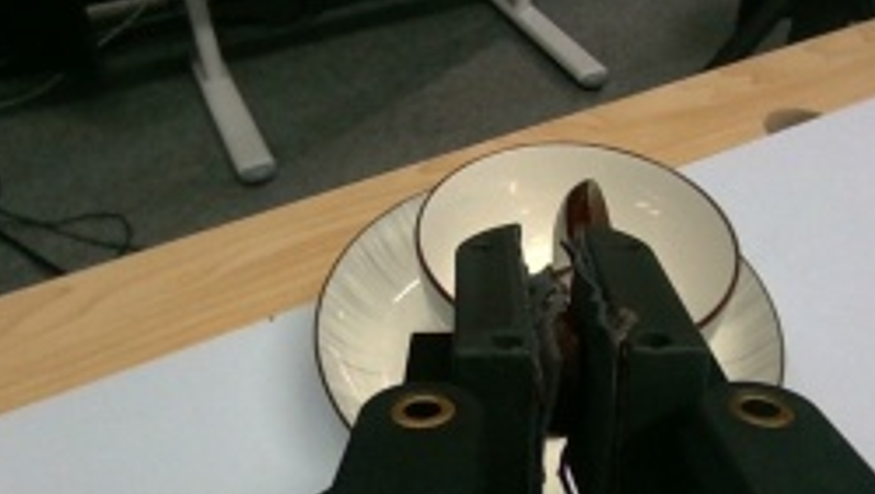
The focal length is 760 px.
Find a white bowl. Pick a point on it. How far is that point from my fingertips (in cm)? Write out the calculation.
Where the fingertips would meet: pixel (541, 317), depth ≈ 11.4 cm
White bowl: pixel (509, 187), depth ≈ 30.8 cm
Ahead = object depth - fingertip depth = 30.8 - 11.4 = 19.4 cm
Right of the fingertips ≈ 0.4 cm
Down from the fingertips ≈ -4.0 cm
Distance = √(ahead² + right² + down²) = √(19.4² + 0.4² + (-4.0)²) = 19.8 cm
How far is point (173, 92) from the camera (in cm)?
160.0
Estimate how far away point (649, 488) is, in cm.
8.3
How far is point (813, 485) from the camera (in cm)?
6.2
